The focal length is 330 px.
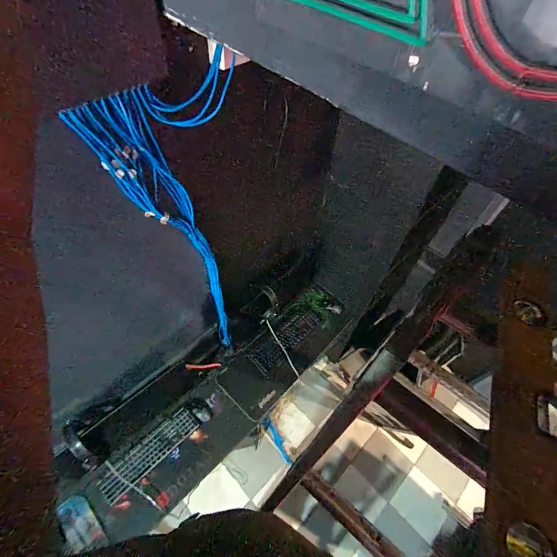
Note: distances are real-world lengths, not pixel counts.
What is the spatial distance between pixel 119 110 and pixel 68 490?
1144mm

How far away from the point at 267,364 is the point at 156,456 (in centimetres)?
61.7

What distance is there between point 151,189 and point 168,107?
0.192m

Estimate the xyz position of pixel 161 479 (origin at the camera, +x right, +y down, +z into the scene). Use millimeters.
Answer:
(-476, 817, 1322)

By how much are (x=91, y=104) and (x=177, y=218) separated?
34.9cm

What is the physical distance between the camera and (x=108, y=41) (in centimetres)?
53.7

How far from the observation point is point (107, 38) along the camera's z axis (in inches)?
21.03

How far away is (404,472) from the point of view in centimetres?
215.5

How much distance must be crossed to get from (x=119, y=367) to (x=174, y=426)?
16.98 inches

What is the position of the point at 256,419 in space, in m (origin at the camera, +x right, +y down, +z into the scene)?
(-0.109, 0.689, 1.587)

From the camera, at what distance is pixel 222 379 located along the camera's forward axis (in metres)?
1.568

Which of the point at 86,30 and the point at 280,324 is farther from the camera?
the point at 280,324

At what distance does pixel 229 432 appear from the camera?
59.88 inches

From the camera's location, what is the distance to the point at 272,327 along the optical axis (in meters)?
1.624

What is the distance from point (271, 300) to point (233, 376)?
0.436 metres

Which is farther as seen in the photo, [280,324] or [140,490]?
[280,324]

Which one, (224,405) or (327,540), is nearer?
(224,405)

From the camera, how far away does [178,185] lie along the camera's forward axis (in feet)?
2.726

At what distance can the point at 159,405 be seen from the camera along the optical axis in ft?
4.548

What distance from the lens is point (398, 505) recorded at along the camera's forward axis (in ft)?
6.928

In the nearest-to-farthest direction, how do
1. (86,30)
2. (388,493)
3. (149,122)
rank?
(86,30), (149,122), (388,493)

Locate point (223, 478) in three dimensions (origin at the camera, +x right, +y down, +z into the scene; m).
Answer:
(-0.329, 1.196, 1.943)

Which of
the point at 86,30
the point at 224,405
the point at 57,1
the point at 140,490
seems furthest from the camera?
the point at 224,405
